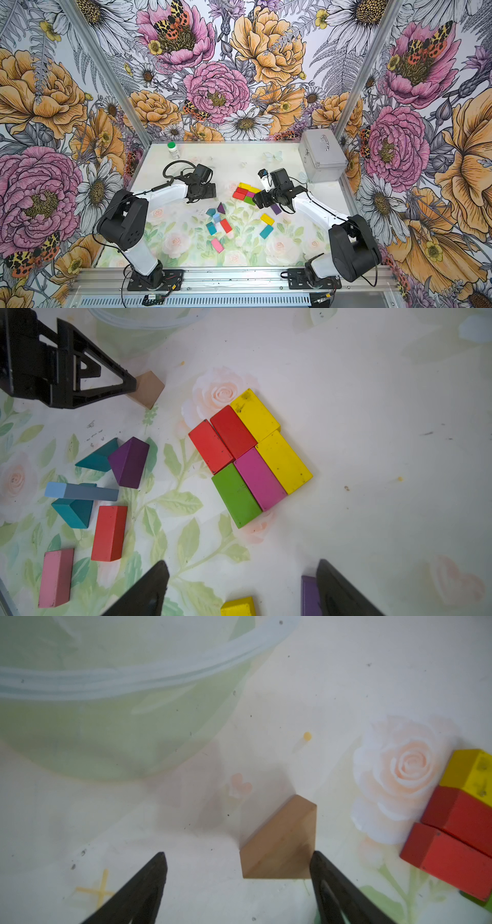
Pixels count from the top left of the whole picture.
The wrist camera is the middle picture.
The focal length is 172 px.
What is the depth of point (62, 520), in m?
0.246
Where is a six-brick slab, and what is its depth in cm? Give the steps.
Position in the image: (250, 457)
Edge pixels: (217, 413), (276, 503)
Span in the image = sqrt((276 - 217)^2 + (503 - 413)^2) = 108 px
Real span: about 11.9 cm
Distance from the camera = focal length * real span / span in the image = 172 * 11.9 / 108 = 19.0 cm
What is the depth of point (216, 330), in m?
0.254
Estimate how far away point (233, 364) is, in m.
0.236
